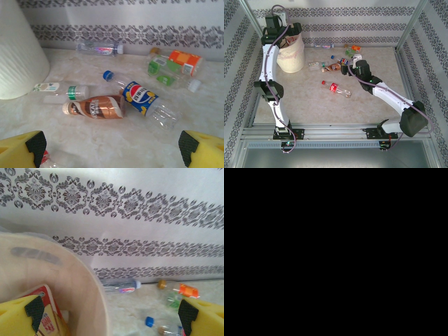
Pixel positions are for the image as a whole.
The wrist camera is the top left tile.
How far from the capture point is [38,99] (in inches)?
17.14

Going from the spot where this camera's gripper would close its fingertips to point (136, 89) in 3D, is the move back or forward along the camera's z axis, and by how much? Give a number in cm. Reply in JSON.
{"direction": "forward", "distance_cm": 23.9}

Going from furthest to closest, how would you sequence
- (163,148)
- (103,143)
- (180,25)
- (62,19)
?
(62,19)
(180,25)
(103,143)
(163,148)

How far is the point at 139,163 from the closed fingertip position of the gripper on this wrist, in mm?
235

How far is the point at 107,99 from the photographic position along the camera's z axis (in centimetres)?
32.4

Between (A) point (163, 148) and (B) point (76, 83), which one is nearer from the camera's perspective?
(A) point (163, 148)

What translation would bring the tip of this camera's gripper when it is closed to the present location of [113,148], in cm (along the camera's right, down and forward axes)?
(0.3, 10.7, 21.7)

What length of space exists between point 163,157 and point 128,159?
2.92 inches

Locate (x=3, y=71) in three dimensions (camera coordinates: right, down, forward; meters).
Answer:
(-0.295, -0.039, 0.370)

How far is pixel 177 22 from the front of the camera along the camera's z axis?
40.0 centimetres

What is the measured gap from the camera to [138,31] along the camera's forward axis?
18.02 inches

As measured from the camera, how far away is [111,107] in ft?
1.02

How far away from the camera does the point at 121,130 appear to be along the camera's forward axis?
0.33 meters

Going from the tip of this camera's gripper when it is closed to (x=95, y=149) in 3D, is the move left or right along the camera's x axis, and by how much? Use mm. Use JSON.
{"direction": "left", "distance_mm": 39}

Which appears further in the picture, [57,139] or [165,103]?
[57,139]

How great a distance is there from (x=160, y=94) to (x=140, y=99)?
9.7 cm

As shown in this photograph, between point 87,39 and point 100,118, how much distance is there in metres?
0.34

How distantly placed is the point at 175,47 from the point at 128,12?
0.19m

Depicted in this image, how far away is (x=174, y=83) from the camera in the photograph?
40.2cm

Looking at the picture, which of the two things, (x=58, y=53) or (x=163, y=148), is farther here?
(x=58, y=53)

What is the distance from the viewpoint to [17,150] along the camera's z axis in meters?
0.07

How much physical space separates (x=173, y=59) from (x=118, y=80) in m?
0.17

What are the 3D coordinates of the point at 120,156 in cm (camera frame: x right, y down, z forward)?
(1.8, 15.4, 29.7)

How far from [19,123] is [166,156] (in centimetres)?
39.1

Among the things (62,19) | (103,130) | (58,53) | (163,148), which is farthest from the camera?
(58,53)

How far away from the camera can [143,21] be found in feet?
1.40

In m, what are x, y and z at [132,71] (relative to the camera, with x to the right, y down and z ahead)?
(0.069, -0.047, 0.459)
